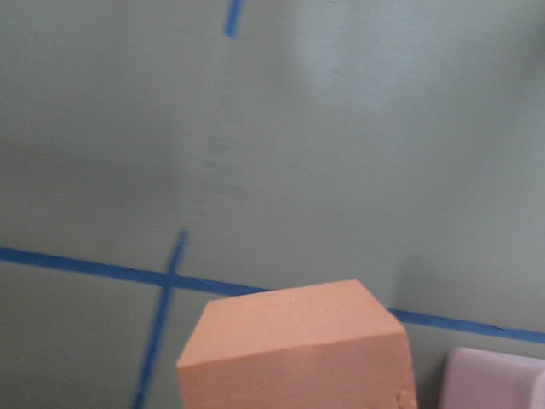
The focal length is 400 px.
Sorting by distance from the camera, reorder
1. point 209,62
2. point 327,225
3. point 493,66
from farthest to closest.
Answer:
point 493,66, point 327,225, point 209,62

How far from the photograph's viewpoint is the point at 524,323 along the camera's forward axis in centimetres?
38.0

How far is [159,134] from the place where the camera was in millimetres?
314

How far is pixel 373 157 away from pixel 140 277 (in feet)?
0.725

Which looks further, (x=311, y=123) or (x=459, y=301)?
(x=459, y=301)

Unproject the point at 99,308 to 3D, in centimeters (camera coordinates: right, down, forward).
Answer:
(-13.0, 7.6, 29.6)

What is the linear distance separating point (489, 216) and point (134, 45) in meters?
0.354

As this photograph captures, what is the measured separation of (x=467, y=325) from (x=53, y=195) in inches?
14.52

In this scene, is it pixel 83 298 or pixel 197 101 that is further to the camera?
pixel 197 101

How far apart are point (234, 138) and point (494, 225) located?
10.45 inches

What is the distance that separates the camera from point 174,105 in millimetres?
315

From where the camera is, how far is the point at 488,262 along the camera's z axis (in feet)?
1.251

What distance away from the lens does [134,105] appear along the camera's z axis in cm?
30.9

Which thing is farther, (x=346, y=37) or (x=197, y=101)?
(x=346, y=37)

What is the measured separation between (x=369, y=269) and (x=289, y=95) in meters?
0.167

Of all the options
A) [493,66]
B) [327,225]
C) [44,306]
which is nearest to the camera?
[44,306]

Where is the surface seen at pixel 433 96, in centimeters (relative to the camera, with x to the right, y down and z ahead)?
(14.9, -10.3, 36.9)

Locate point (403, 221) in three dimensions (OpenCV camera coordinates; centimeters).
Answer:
(12.0, 1.3, 36.5)

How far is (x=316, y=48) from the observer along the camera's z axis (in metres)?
0.340

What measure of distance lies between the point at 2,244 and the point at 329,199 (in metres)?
0.254

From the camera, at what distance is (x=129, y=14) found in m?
0.307

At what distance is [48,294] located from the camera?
0.289m

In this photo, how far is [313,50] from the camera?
0.339 m
